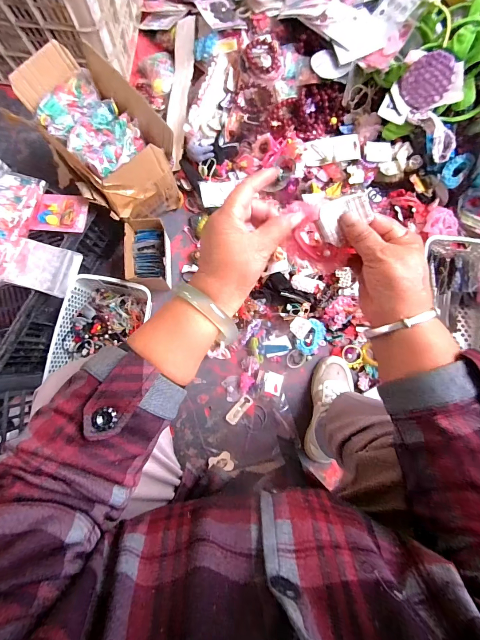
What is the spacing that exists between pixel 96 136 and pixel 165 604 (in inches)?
29.35

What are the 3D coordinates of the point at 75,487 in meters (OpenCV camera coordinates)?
(-0.128, 0.128, 0.241)

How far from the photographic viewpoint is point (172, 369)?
10.48 inches

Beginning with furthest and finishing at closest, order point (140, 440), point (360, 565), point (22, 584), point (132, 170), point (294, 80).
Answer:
point (294, 80) → point (132, 170) → point (140, 440) → point (360, 565) → point (22, 584)

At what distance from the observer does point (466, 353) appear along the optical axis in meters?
0.285

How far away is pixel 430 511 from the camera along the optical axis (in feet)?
0.969

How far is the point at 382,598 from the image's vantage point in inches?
7.82

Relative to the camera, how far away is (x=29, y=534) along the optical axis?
0.202 meters

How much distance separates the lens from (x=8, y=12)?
653 millimetres

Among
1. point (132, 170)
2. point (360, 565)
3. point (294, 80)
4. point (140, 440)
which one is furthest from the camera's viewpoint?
point (294, 80)

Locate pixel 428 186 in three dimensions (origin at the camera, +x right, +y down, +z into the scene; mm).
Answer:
(482, -350, 846)

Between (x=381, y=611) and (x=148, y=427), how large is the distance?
188 millimetres

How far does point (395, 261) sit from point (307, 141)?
0.670 meters

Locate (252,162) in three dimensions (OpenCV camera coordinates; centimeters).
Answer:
(2.7, -40.4, 80.0)

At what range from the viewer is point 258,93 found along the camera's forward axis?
2.495 ft

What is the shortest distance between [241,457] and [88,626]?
2.019 feet

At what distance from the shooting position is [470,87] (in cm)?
73.1

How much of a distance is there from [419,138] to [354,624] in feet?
3.235

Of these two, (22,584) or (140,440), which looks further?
(140,440)

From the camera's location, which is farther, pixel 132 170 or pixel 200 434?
pixel 200 434

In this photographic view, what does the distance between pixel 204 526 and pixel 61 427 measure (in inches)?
5.34

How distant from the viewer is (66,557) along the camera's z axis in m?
0.203

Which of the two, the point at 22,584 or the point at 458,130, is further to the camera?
the point at 458,130
